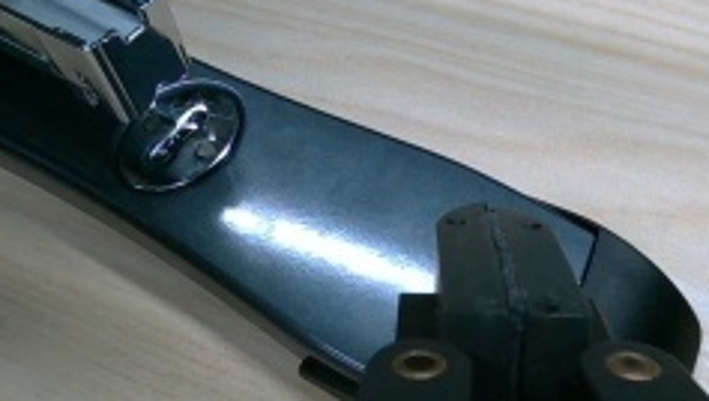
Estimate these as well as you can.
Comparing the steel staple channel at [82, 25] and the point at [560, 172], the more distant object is the point at [560, 172].
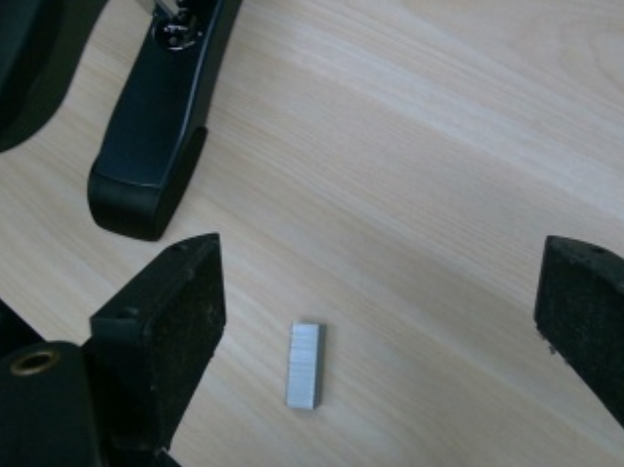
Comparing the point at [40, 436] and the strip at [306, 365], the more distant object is the strip at [306, 365].
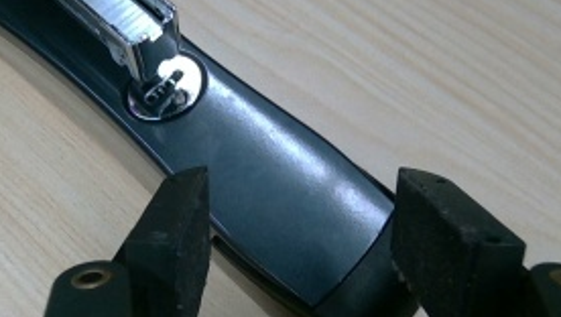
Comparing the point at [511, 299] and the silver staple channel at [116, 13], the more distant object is the silver staple channel at [116, 13].
